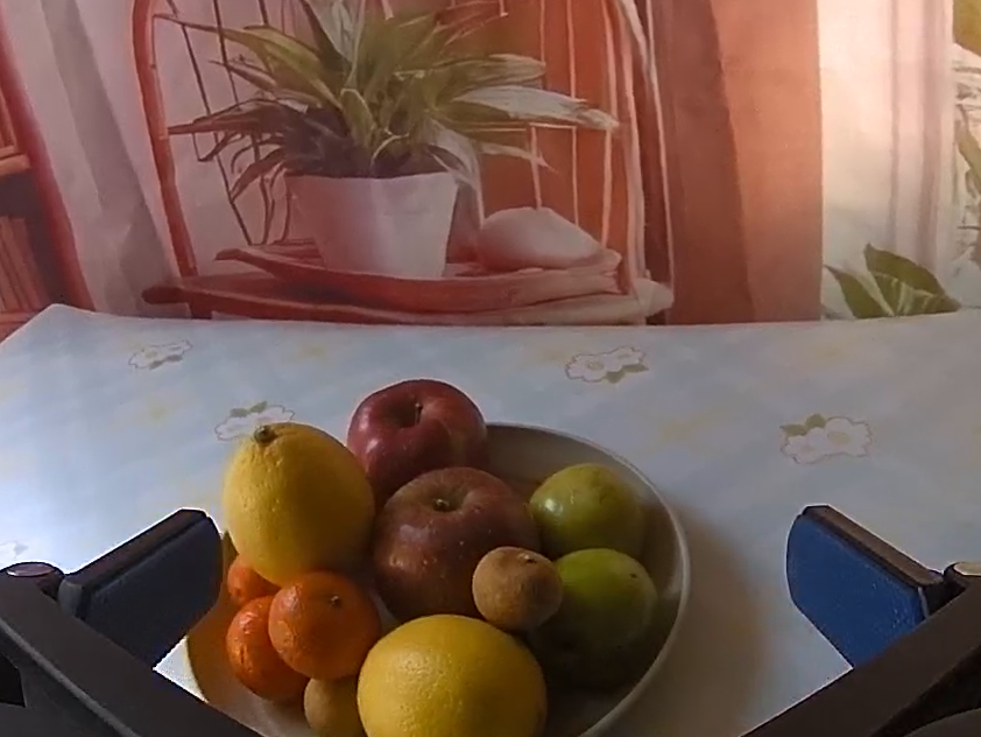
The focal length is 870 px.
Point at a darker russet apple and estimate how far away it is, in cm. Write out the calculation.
Position in the image: (447, 539)
Opposite edges: (372, 545), (540, 537)
Apparent size = sqrt((540 - 372)**2 + (545 - 537)**2) = 168 px
Physical size ~ 5.9 cm
Depth = focal length * physical size / apparent size = 870 * 5.9 / 168 = 30.6 cm
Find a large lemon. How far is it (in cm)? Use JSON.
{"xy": [295, 509], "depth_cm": 28.3}
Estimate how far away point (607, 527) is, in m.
0.311
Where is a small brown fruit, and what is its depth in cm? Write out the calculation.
Position in the image: (515, 589)
Opposite edges: (474, 570), (557, 609)
Apparent size = sqrt((557 - 474)**2 + (609 - 570)**2) = 92 px
Physical size ~ 2.9 cm
Depth = focal length * physical size / apparent size = 870 * 2.9 / 92 = 27.4 cm
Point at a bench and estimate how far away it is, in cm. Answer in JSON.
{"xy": [896, 428], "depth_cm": 38.8}
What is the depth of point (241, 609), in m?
0.300
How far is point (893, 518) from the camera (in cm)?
33.6
